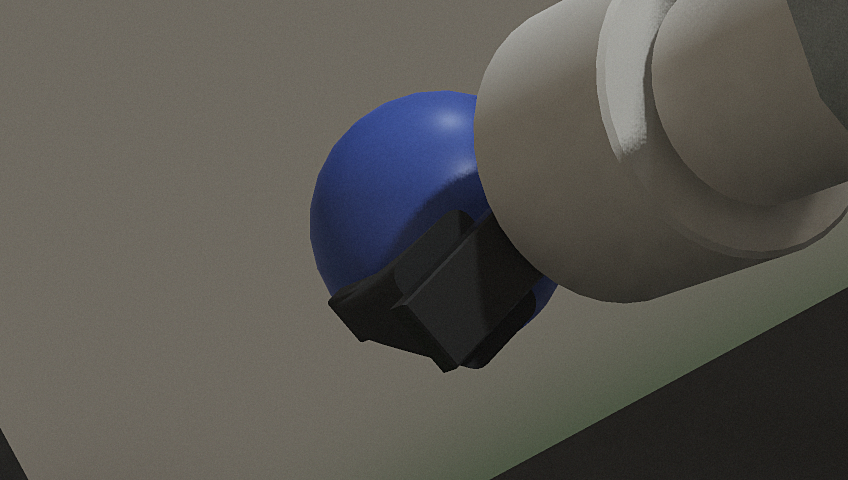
How far off is the spot at pixel <816, 353> from whoever took this picture? I need it in cm. Answer in JSON. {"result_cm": 483.3}
What depth would a depth sensor at the camera report for the spot at pixel <471, 103>? I need it in cm. Answer in JSON. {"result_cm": 57.6}
What depth does the camera see the spot at pixel <581, 468> at? I need it in cm. Answer in JSON. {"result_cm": 487.8}
distance from camera to the spot at pixel <460, 97>? I need it in cm. Answer in JSON. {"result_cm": 57.8}
What depth does the camera see the spot at pixel <836, 30> at? I need it in cm. Answer in JSON. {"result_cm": 40.3}
